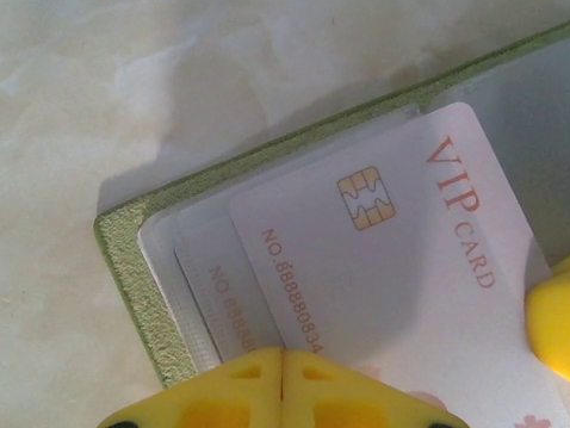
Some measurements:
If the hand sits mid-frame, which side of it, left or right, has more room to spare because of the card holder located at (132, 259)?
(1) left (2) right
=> 2
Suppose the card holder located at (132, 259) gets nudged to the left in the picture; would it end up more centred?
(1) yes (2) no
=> 2
